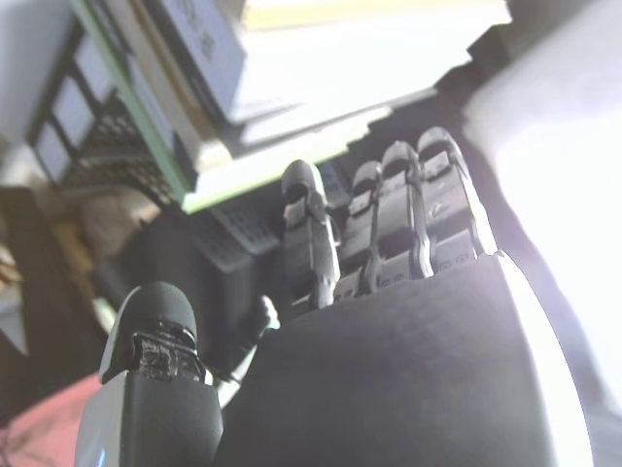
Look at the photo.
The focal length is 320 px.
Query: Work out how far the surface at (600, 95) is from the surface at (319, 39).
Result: 63.3 cm.
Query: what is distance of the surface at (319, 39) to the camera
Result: 12.1 cm.
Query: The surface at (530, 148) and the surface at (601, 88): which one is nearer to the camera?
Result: The surface at (601, 88).
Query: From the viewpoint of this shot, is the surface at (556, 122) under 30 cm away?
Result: No.
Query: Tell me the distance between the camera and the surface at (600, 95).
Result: 52.5 cm.
